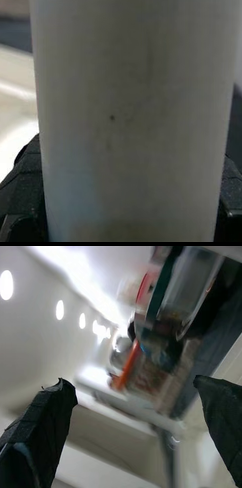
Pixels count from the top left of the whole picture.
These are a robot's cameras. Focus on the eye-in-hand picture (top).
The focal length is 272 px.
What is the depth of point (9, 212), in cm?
6.1
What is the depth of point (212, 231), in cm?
6.1
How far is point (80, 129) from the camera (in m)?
0.05
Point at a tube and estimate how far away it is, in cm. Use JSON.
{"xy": [133, 83], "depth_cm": 5.1}
